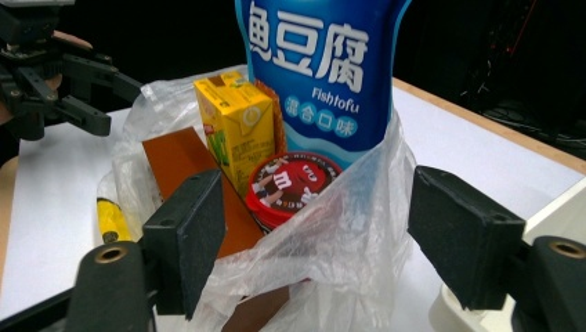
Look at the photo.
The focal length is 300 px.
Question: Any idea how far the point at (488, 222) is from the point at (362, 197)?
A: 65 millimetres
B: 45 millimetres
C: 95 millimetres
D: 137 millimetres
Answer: C

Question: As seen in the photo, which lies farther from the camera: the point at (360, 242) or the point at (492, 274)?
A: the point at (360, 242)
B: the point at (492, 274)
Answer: A

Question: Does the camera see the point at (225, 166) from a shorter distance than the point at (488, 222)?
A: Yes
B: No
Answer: B

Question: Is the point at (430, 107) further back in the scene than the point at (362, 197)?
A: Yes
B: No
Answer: A

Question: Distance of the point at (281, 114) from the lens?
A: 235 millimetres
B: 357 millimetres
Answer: A

